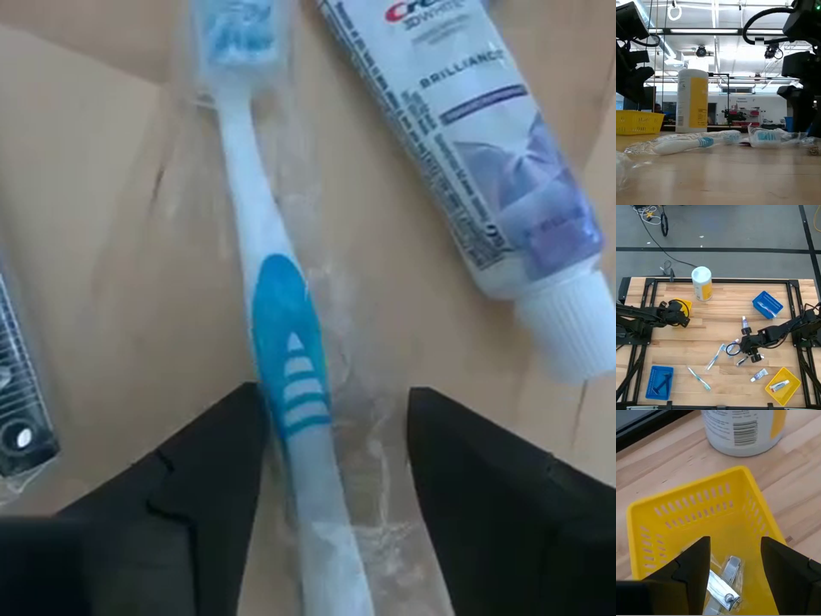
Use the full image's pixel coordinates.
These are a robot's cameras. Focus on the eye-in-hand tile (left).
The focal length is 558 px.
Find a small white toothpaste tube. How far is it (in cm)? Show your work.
Pixel: (487, 154)
Endpoints: (439, 201), (552, 137)
Apparent size = sqrt((552 - 439)**2 + (201 - 137)**2) = 130 px
Real size ~ 2.3 cm
Distance = focal length * real size / apparent size = 558 * 2.3 / 130 = 9.9 cm
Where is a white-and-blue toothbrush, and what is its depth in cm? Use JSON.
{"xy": [276, 325], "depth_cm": 9.6}
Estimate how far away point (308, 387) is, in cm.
9.6
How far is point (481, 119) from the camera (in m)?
0.101
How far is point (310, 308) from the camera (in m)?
0.100
